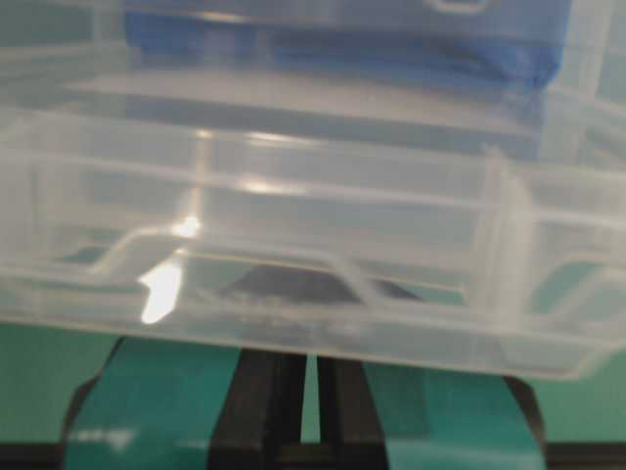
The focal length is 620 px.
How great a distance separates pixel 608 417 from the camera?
25.8 centimetres

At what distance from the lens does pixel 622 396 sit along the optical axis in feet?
0.832

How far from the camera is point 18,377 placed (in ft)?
0.943

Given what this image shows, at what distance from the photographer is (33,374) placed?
28.6 centimetres

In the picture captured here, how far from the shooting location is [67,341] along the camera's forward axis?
0.280 m
